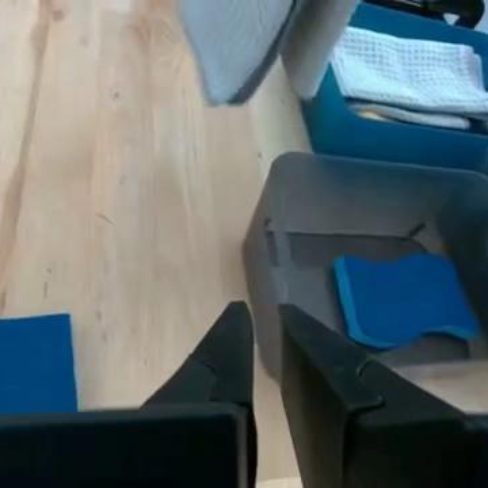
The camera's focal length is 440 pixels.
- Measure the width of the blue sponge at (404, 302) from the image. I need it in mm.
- 64 mm
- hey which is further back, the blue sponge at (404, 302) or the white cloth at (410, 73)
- The white cloth
